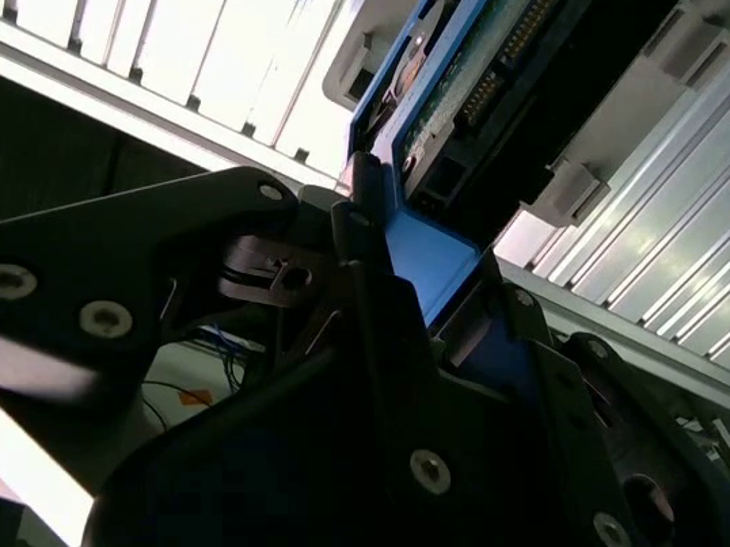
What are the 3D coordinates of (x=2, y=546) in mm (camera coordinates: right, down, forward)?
(-1188, 892, 1799)

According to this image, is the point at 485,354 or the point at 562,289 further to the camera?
the point at 562,289

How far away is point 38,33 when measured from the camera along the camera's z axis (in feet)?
1.096

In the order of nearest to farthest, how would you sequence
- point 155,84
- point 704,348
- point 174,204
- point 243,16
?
point 174,204
point 243,16
point 155,84
point 704,348

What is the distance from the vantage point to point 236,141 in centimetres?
37.2

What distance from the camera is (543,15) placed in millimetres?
110

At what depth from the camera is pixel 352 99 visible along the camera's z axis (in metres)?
0.315

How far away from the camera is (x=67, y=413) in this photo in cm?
7.0

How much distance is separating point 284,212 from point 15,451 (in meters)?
0.060

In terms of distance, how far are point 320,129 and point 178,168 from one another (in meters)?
0.986

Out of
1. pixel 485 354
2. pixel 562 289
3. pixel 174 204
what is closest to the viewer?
pixel 174 204

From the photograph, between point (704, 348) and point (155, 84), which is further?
point (704, 348)

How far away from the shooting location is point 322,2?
32.1 centimetres

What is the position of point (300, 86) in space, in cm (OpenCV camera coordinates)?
(-4.3, -12.4, 35.0)

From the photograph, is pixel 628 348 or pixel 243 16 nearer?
pixel 243 16

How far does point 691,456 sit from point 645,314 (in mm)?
393

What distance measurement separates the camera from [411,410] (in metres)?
0.076

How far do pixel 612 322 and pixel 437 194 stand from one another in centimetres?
38.0

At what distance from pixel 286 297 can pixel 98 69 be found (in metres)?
0.311

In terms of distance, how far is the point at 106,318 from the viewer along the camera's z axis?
0.071 metres

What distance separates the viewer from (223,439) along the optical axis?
0.066 meters

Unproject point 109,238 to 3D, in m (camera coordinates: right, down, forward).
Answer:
(-0.039, -0.005, 0.083)

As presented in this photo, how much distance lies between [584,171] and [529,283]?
0.106 m
